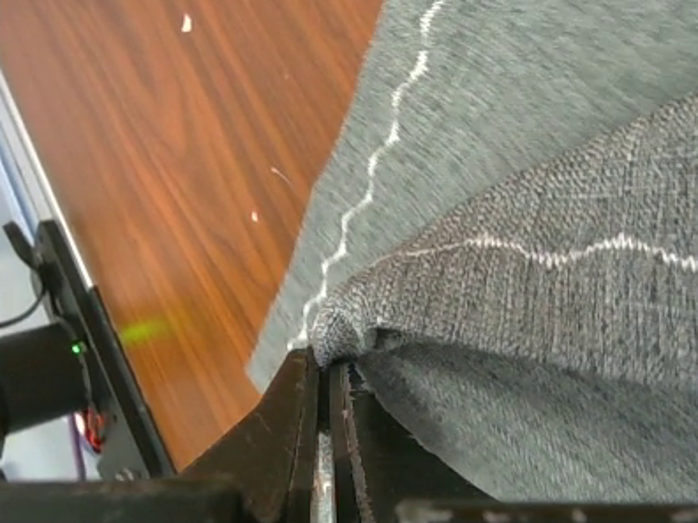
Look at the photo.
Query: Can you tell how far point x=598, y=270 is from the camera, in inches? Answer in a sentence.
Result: Point x=598, y=270 is at a depth of 5.0 inches.
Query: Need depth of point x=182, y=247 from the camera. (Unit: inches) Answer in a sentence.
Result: Point x=182, y=247 sits 13.3 inches from the camera.
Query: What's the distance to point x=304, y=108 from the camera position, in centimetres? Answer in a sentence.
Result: The distance from the camera to point x=304, y=108 is 24.2 centimetres.
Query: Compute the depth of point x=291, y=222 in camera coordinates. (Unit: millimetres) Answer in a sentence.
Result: The estimated depth of point x=291, y=222 from the camera is 263 millimetres.
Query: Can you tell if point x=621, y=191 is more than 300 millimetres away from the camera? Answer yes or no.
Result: No
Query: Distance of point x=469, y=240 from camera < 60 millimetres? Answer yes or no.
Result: No
